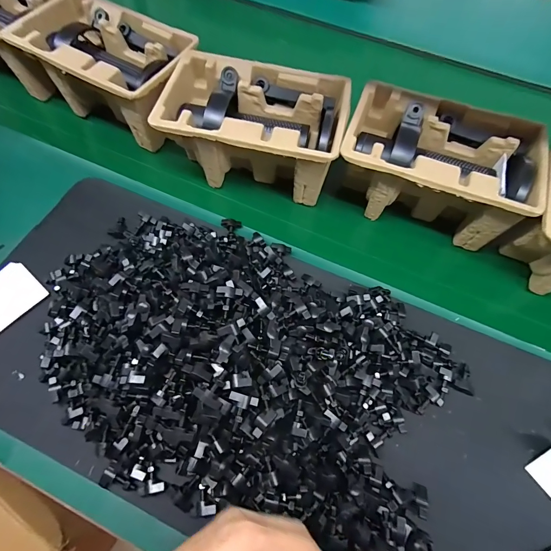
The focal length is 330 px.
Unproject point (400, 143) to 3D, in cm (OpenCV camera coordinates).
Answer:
(14.9, -15.7, 39.8)

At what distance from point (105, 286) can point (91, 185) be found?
0.563 ft

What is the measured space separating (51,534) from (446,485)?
26.43 inches

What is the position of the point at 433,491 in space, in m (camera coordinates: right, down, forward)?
(0.149, 0.204, 0.317)

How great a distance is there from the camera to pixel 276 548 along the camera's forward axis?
20.1 centimetres

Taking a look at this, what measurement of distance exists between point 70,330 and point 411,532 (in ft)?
1.245

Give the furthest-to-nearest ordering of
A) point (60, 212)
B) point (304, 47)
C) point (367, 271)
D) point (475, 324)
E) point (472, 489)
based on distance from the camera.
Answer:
point (304, 47) > point (367, 271) > point (60, 212) > point (475, 324) > point (472, 489)

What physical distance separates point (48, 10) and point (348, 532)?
0.728m

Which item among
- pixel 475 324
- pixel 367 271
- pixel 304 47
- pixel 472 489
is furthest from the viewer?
pixel 304 47

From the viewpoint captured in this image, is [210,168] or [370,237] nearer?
[210,168]

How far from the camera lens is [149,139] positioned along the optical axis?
49.0 centimetres

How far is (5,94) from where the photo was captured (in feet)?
1.933

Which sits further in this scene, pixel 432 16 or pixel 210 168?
pixel 432 16

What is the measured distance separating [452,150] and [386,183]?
0.356 ft

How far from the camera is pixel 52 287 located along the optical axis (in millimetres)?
392

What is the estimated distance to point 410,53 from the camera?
0.937 m

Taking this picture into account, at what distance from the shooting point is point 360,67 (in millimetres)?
986

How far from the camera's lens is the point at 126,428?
1.037 ft

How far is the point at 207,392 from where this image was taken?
0.283m

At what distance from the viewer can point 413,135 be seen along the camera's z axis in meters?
0.402

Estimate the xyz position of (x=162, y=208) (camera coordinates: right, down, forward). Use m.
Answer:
(-0.149, -0.088, 0.440)

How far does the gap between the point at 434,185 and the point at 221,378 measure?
0.301 metres

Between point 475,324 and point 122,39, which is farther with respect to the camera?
point 122,39
